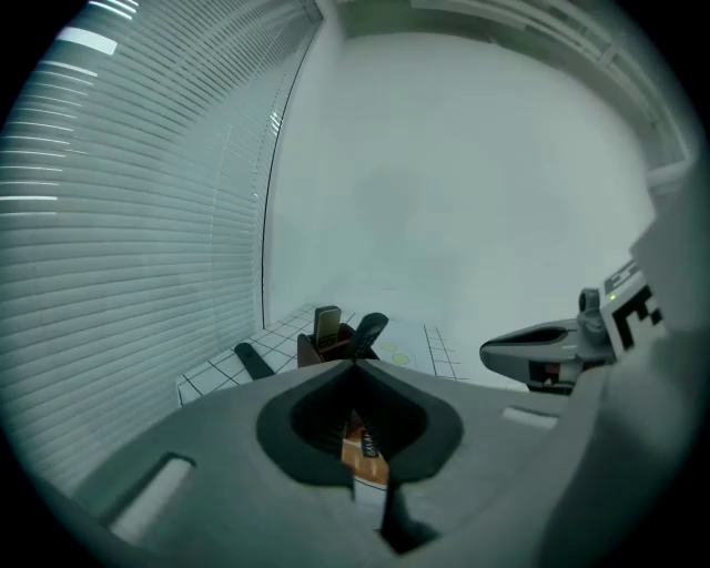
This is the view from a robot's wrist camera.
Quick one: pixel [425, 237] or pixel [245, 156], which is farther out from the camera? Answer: Pixel [425, 237]
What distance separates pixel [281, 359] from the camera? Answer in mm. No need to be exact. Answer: 378 mm
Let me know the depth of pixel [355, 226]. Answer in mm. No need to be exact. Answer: 704 mm
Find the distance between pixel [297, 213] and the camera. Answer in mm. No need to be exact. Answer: 632 mm
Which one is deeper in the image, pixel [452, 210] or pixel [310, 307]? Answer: Pixel [310, 307]
